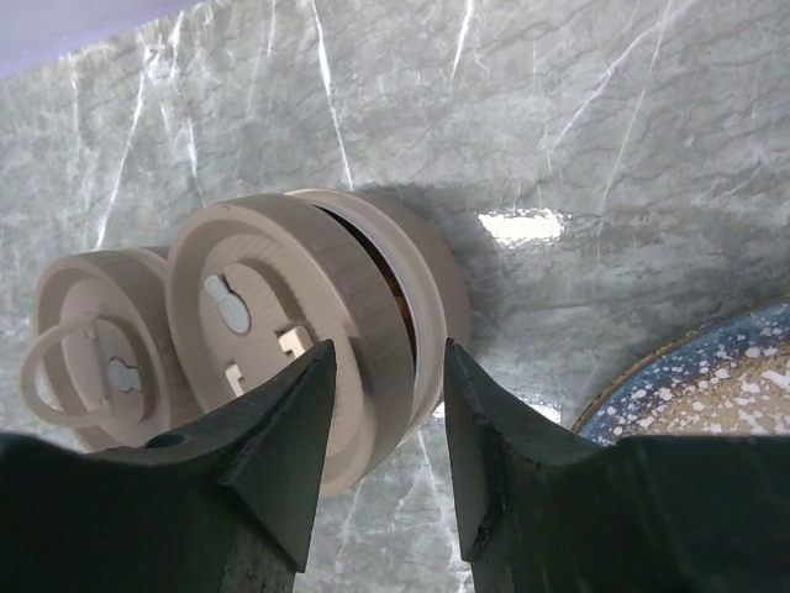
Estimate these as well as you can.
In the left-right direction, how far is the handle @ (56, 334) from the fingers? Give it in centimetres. left by 16.0 cm
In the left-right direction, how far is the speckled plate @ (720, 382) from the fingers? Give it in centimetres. right by 11.5 cm
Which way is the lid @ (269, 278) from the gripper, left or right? left
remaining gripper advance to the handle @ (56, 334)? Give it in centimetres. about 4.8 cm
